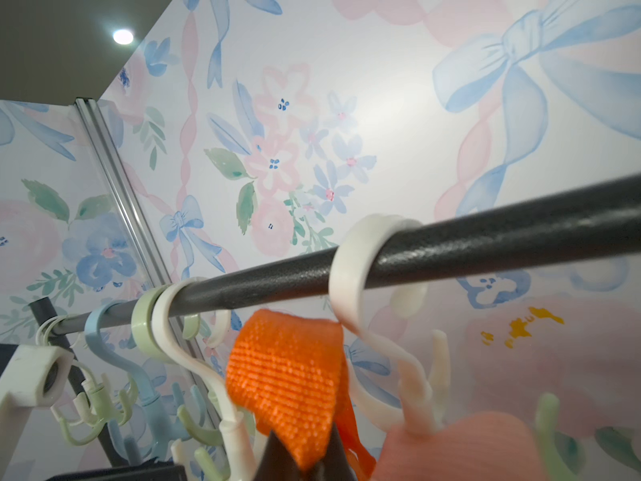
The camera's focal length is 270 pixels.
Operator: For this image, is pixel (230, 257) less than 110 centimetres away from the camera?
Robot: Yes
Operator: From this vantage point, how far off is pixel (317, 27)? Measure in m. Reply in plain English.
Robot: The z-distance from the camera to pixel (317, 27) is 0.316 metres.
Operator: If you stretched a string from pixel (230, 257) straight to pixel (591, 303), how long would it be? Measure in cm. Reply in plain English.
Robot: From pixel (230, 257) to pixel (591, 303) it is 47.9 centimetres.
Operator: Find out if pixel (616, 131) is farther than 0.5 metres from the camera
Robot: No
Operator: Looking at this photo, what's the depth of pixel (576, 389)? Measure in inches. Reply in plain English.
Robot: The depth of pixel (576, 389) is 11.2 inches.
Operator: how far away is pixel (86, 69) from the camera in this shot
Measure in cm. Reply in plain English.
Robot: The range from the camera to pixel (86, 69) is 46.8 centimetres.
